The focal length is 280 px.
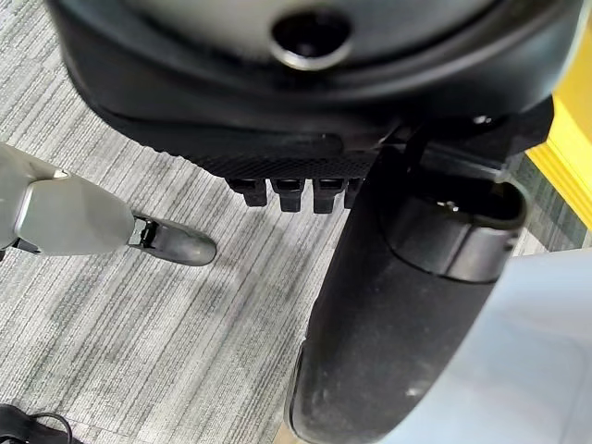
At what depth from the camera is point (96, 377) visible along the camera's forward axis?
477 mm

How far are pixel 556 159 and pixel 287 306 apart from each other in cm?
59.2

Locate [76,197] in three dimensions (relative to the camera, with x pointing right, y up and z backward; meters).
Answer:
(-0.203, 0.033, -0.243)

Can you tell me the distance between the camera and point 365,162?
0.315ft

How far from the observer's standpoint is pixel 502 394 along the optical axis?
25.0cm

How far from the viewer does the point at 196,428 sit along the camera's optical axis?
51.2 cm

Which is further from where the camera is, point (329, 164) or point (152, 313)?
point (152, 313)

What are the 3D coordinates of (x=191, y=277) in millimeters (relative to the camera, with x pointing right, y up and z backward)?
(-215, -79, -514)

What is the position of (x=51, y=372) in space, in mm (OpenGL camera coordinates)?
(-429, -228, -460)

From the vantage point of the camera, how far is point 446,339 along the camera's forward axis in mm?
72

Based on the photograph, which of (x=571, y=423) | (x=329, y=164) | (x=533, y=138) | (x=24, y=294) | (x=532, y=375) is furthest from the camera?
(x=24, y=294)

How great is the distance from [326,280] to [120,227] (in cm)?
35.0

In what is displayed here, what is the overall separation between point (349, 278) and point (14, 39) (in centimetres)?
74.0

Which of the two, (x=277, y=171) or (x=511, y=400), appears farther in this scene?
(x=511, y=400)

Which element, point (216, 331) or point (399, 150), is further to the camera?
point (216, 331)

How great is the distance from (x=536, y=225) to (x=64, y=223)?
1097mm

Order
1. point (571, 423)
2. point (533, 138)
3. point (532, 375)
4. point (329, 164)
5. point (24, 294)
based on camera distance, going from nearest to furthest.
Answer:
point (533, 138) < point (329, 164) < point (571, 423) < point (532, 375) < point (24, 294)

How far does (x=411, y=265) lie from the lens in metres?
0.063

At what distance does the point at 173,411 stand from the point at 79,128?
524 millimetres

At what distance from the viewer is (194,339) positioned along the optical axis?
51.4cm

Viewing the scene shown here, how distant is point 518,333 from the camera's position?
27.2 cm

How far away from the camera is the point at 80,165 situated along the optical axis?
1.559 ft

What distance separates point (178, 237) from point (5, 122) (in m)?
0.341
